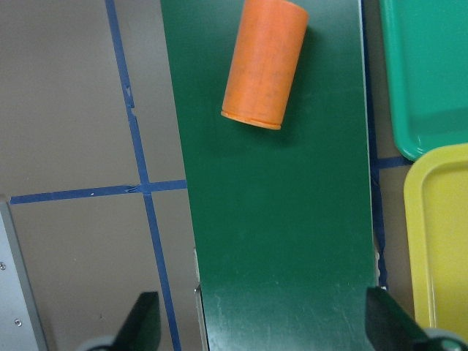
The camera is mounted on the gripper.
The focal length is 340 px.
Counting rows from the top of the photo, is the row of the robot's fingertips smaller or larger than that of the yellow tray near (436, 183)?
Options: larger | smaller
larger
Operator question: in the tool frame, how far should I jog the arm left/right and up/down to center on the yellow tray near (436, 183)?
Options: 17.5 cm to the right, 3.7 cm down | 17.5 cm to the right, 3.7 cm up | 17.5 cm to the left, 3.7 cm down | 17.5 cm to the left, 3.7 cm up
17.5 cm to the right, 3.7 cm up
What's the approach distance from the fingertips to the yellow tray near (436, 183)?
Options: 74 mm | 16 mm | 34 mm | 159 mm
159 mm
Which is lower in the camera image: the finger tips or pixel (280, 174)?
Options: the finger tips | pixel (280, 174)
the finger tips
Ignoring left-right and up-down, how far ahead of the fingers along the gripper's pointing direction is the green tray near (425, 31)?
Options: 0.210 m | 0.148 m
0.148 m
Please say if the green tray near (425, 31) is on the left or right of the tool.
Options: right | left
right
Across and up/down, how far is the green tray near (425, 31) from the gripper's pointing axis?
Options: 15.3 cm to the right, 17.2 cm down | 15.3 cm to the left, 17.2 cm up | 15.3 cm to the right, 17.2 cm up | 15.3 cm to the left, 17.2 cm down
15.3 cm to the right, 17.2 cm up
